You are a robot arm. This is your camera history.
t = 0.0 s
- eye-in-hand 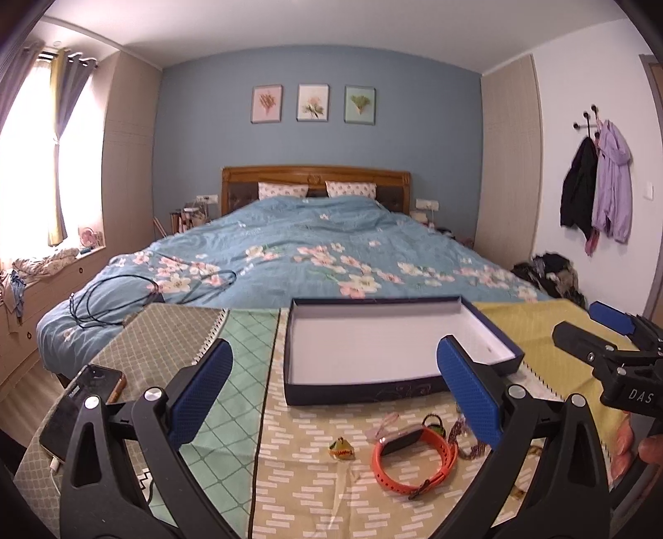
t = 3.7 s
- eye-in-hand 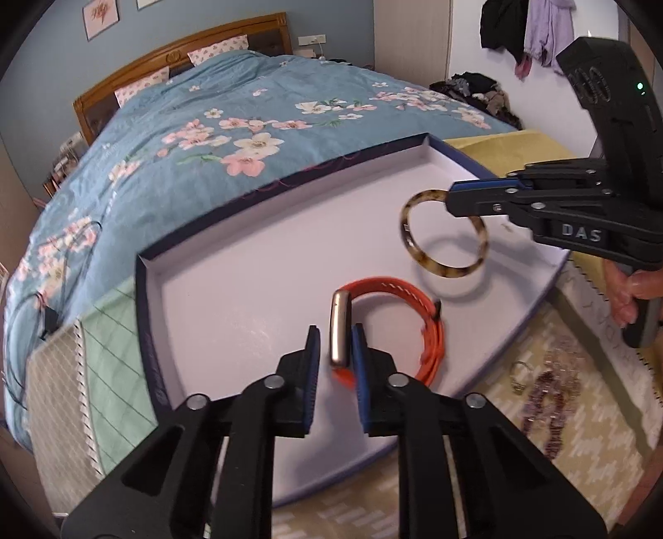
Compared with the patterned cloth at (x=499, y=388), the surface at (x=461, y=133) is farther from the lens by 37 centimetres.
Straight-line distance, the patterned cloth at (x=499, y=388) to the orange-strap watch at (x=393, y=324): 8 centimetres.
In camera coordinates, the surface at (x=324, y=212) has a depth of 21 centimetres.
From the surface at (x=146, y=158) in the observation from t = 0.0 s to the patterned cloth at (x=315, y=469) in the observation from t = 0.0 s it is 307 centimetres.
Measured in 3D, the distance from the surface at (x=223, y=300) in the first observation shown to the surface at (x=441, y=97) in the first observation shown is 279 centimetres.
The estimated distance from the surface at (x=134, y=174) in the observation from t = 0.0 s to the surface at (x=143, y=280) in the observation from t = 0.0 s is 212 centimetres.
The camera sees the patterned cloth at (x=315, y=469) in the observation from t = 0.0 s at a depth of 16 centimetres.
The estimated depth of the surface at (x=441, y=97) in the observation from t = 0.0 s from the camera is 209 centimetres.
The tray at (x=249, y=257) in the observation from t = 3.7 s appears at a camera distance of 18 centimetres.
